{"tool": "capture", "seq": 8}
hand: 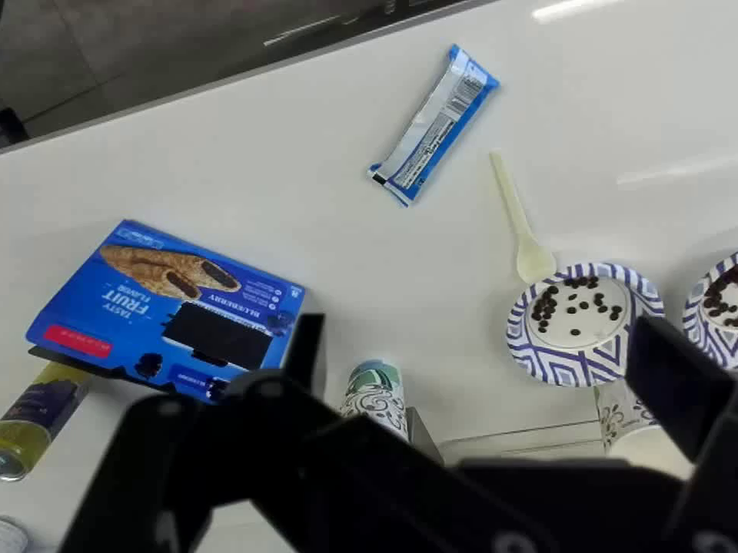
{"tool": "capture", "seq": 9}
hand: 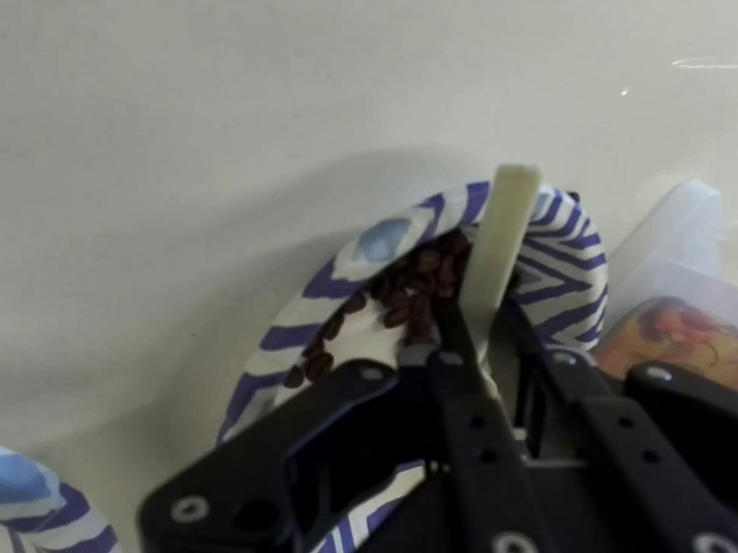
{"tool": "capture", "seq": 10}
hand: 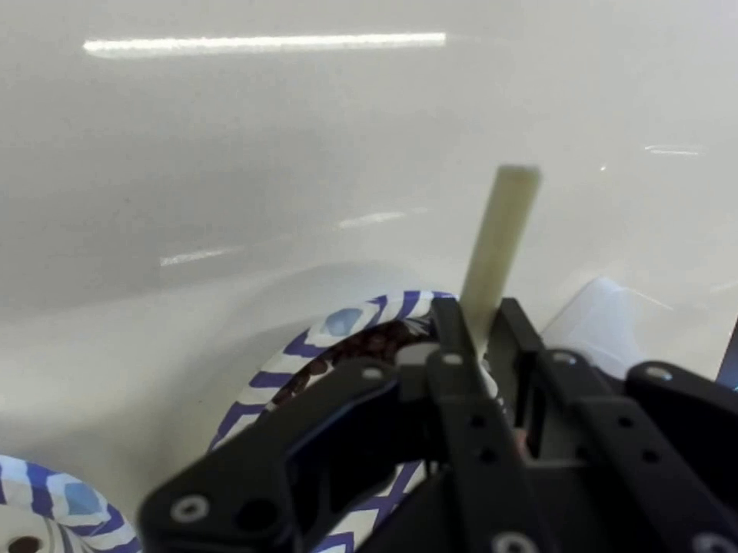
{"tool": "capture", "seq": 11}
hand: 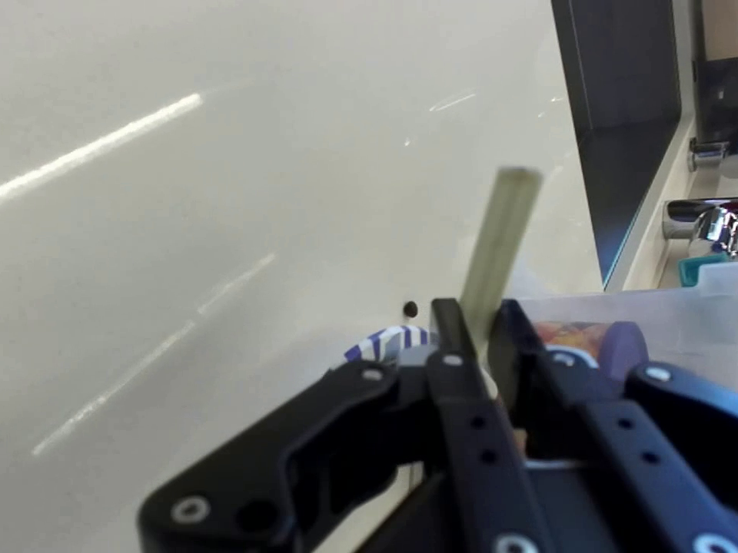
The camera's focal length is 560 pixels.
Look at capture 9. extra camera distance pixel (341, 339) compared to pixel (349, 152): 0.032 meters.
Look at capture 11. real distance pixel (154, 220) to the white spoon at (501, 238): 0.104 meters.
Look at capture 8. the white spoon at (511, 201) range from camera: 0.525 meters.
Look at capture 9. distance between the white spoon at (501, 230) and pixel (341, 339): 0.070 meters.
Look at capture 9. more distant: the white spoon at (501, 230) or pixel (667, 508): The white spoon at (501, 230).
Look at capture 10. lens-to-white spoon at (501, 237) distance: 0.150 meters.
